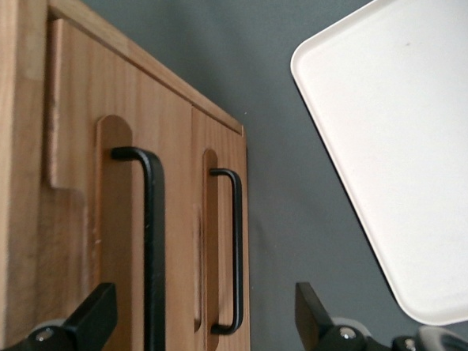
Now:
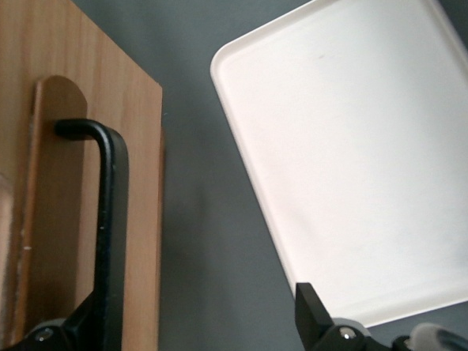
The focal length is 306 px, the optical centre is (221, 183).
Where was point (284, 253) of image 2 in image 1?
[375, 243]
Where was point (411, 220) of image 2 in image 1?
out of view
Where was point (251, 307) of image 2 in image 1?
[344, 297]
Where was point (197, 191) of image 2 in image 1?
[282, 186]
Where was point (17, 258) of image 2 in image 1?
moved
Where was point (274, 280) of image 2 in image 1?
[366, 270]
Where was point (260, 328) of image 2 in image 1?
[354, 316]
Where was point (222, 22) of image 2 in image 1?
[298, 18]
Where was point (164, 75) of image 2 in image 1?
[242, 75]
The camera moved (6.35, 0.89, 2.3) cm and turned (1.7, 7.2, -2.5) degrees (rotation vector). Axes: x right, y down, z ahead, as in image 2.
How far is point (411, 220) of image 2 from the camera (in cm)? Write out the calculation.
Same point in image 1: out of view, so can't triangulate
Estimated depth ≈ 33.9 cm
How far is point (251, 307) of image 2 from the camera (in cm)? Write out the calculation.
Same point in image 1: (344, 297)
Lens distortion: small
Corrected for the turn = (344, 297) rotated by (-1.7, -7.2, 2.5) degrees = (297, 307)
Disparity in x = 297 - 251 = 46 px
Pixels from centre = 297 - 221 = 76 px
Depth = (focal length · move right - pixels from centre · move ahead) / disparity = (306 · 6.35 - 76 · 2.3) / 46 = (1943.1 - 174.8) / 46 = 1768.3 / 46 = 38.4 cm
